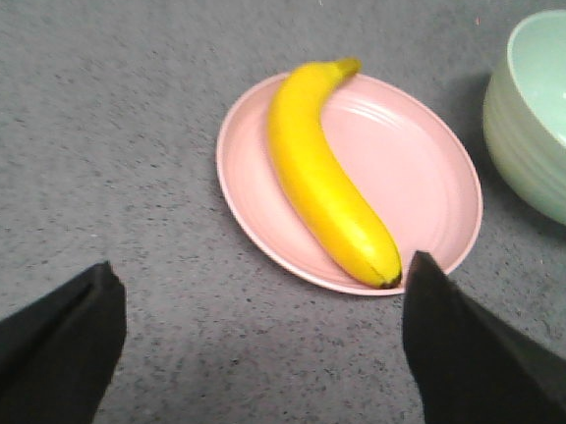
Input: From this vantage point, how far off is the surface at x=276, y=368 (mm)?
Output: about 286 mm
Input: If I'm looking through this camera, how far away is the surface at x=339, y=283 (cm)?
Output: about 30.9 cm
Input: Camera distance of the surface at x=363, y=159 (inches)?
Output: about 15.0 in
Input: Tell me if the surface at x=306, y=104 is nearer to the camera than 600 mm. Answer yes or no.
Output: yes
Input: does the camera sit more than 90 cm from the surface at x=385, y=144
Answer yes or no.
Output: no
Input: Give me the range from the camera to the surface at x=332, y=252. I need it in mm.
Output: about 311 mm
